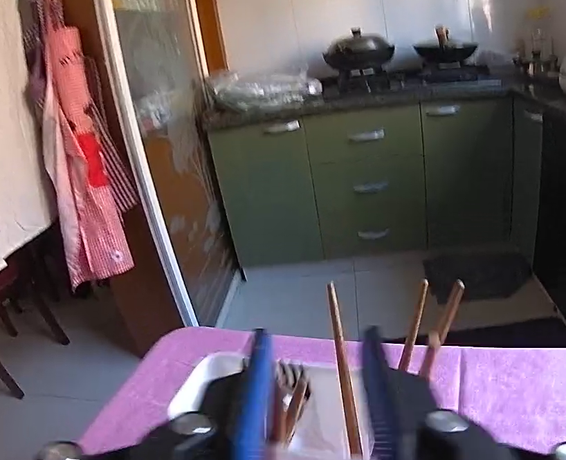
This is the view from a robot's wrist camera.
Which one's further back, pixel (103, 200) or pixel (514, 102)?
pixel (514, 102)

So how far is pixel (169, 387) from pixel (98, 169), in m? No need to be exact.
~0.9 m

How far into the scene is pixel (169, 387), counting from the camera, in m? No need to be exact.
~0.5 m

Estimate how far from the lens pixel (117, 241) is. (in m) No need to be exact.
~1.2 m

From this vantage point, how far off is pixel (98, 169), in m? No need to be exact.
~1.2 m

